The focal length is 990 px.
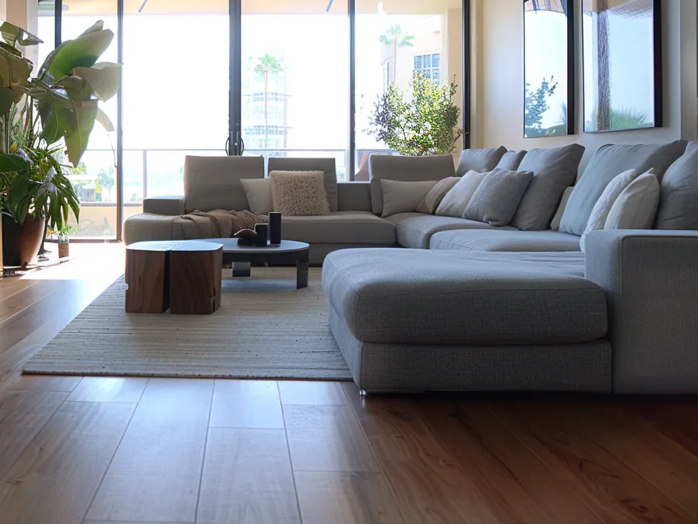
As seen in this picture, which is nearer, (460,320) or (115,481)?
(115,481)

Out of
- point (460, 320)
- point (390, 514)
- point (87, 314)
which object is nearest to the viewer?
point (390, 514)

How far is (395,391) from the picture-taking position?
9.15 feet

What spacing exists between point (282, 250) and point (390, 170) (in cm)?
238

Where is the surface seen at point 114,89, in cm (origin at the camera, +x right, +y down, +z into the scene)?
(-150, -110, 617)

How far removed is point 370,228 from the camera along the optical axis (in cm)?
645

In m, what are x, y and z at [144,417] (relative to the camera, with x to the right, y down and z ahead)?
(-0.53, 0.40, 2.52)

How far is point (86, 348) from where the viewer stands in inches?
134

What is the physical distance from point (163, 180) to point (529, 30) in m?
3.54

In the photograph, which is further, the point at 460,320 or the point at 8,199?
the point at 8,199

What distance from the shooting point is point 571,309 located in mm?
2713

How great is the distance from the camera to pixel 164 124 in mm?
8816

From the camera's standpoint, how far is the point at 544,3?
709cm

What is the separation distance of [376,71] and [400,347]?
632 cm

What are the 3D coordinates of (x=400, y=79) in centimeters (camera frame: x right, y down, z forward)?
(45, -161, 880)

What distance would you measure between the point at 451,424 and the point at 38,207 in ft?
13.9

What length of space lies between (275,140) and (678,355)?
6350mm

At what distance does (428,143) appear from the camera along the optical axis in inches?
342

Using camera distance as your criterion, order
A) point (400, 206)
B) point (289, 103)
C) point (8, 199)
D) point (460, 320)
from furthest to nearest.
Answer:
point (289, 103) > point (400, 206) > point (8, 199) > point (460, 320)

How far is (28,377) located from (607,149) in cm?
304

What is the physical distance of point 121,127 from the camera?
28.4ft

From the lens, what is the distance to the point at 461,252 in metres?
3.78

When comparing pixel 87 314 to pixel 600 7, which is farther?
pixel 600 7
